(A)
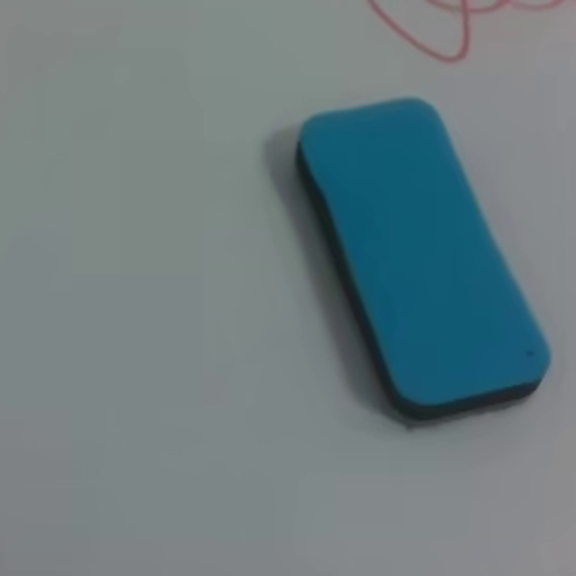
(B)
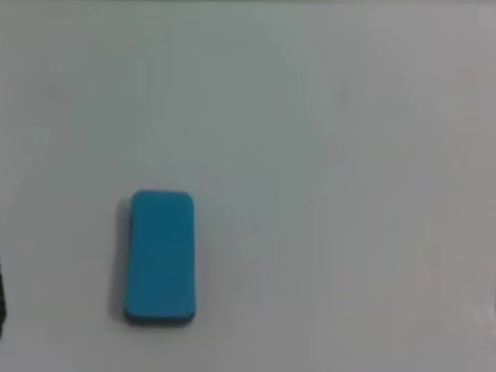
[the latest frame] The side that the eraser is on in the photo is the left.
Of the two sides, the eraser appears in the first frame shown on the right.
